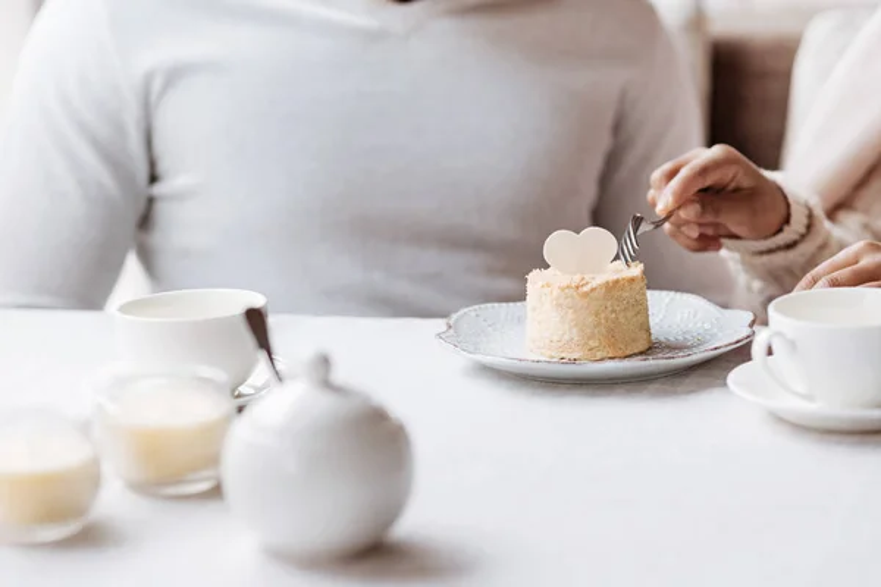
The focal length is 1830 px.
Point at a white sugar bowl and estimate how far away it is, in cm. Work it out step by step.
Position in the image: (316, 468)
Edge pixels: (238, 420), (397, 518)
Size in the image = √((397 - 238)² + (518 - 420)²) = 187 px
True size ≈ 9.4 cm
Depth = focal length × true size / size in the image = 1830 × 9.4 / 187 = 92.0 cm
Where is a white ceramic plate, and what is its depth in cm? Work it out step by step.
Position in the image: (667, 352)
Edge pixels: (444, 341), (752, 335)
Size in the image = √((752 - 444)² + (341 - 335)²) = 308 px
True size ≈ 21.5 cm
Depth = focal length × true size / size in the image = 1830 × 21.5 / 308 = 127.7 cm
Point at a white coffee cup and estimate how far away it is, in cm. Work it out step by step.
Position in the image: (191, 330)
Edge pixels: (116, 327), (253, 336)
Size in the image = √((253 - 116)² + (336 - 327)²) = 137 px
True size ≈ 8.5 cm
Depth = focal length × true size / size in the image = 1830 × 8.5 / 137 = 113.5 cm
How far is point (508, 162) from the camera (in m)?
1.72
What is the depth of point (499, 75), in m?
1.73
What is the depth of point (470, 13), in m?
1.75
